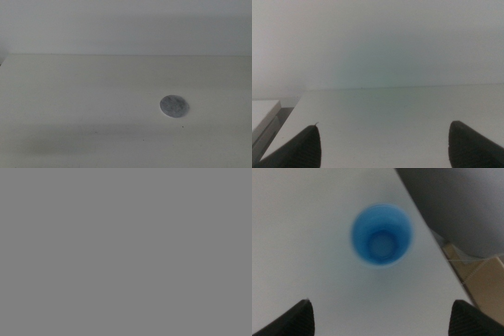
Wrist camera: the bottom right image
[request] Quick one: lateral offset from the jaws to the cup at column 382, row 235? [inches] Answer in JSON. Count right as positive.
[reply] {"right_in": 0.5}
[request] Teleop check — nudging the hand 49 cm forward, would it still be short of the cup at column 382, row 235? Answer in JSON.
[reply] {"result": false}
